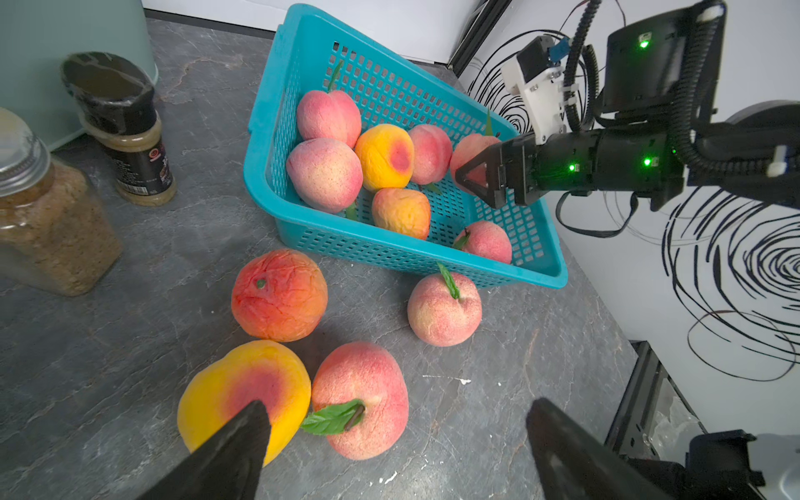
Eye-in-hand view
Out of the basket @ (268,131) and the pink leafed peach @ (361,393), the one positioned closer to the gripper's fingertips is the pink leafed peach.
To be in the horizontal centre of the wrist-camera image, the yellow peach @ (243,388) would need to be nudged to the right.
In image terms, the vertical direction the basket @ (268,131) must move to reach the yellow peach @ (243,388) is down.
